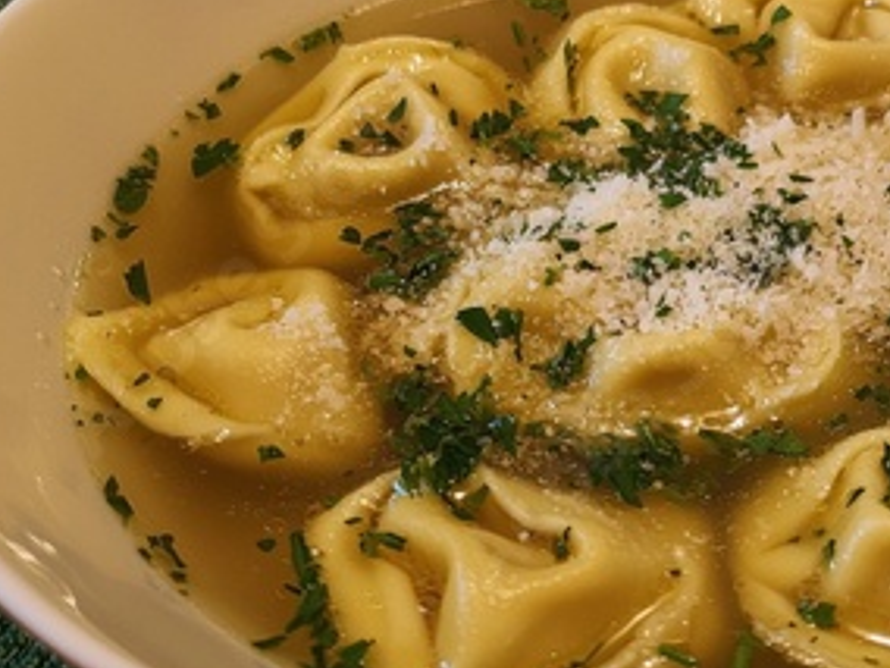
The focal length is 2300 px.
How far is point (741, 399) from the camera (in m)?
0.26
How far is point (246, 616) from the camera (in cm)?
22.6
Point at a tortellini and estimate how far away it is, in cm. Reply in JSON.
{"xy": [518, 597], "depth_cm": 22.6}
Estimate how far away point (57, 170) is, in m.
0.25
